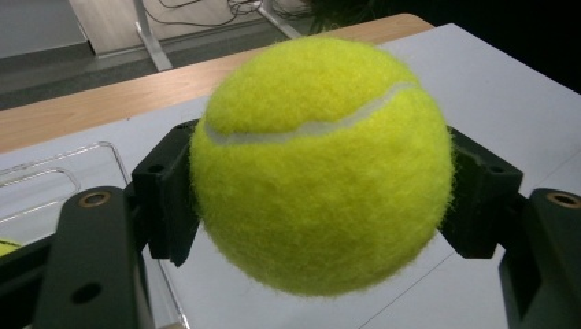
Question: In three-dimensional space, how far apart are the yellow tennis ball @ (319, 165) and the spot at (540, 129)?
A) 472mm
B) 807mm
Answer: A

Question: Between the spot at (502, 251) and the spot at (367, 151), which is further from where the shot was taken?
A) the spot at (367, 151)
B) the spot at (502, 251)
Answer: B

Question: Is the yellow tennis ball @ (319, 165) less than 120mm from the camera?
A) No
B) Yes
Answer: B

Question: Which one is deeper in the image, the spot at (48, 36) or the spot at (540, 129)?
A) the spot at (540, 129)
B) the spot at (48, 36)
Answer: B

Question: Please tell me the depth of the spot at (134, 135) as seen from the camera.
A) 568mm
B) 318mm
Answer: B

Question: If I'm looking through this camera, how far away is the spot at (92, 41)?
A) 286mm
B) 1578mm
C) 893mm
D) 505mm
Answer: B

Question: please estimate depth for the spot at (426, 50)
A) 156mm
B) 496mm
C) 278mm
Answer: B

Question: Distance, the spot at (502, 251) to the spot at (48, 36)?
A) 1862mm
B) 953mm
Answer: A

